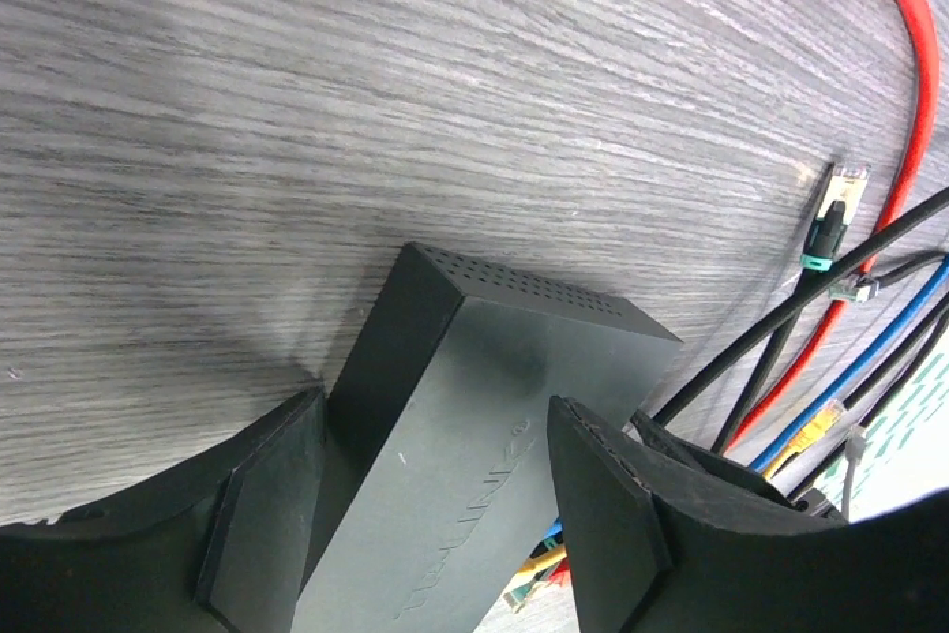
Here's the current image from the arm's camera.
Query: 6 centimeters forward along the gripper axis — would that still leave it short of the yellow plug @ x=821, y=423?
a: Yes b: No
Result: a: Yes
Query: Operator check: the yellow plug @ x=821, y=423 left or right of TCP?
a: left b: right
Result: b: right
